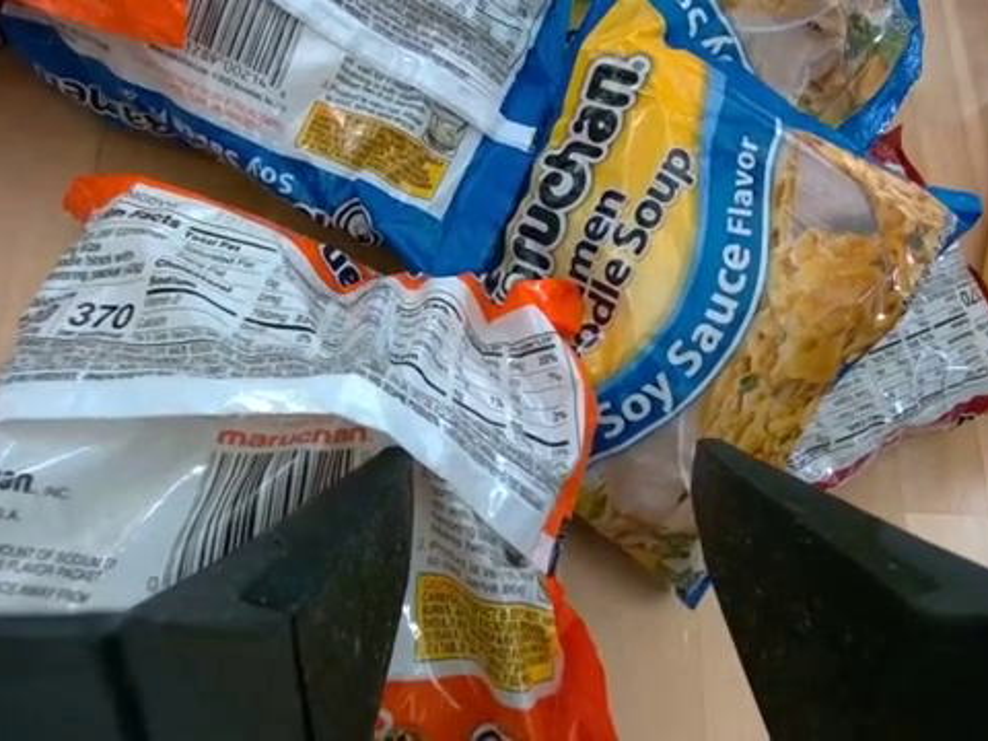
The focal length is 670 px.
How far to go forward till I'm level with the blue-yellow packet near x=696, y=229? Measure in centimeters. About 6 cm, forward only.
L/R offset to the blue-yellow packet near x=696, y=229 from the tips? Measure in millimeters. 39 mm right, more or less.
